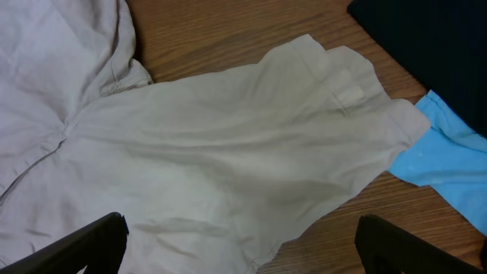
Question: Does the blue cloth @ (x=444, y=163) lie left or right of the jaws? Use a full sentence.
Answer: To grasp the blue cloth @ (x=444, y=163), the jaws have to slide right.

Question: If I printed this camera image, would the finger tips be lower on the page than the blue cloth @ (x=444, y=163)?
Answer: Yes.

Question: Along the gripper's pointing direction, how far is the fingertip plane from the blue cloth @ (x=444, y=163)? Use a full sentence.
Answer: Projected onto the approach axis, the distance from the fingertips to the blue cloth @ (x=444, y=163) comes to 14.9 centimetres.

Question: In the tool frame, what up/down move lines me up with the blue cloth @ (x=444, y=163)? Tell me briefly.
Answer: It's 6.0 centimetres down.

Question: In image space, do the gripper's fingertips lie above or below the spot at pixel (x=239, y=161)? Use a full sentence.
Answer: In the picture, the gripper's fingertips are below the spot at pixel (x=239, y=161).

